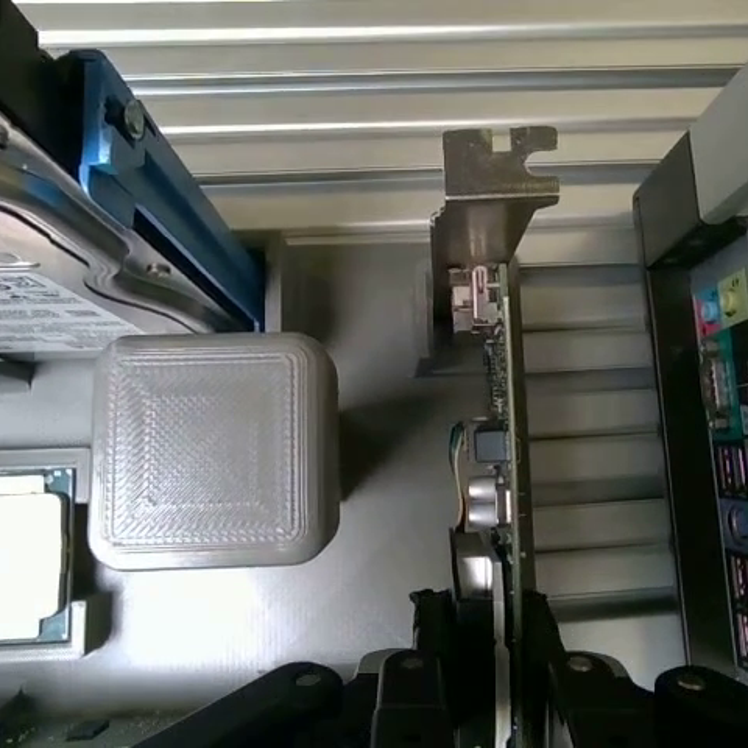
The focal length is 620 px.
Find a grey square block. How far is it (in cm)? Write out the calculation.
Pixel: (217, 454)
Edges: (93, 455), (337, 448)
Size in pixels = √((337 − 93)² + (455 − 448)²) = 244 px
Actual size ≈ 2.9 cm
Distance = focal length × actual size / size in pixels = 620 × 2.9 / 244 = 7.4 cm
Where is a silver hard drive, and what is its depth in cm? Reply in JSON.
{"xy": [13, 264], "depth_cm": 11.0}
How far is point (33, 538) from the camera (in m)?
0.187
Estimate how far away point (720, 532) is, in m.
0.200
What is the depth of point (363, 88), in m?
0.237
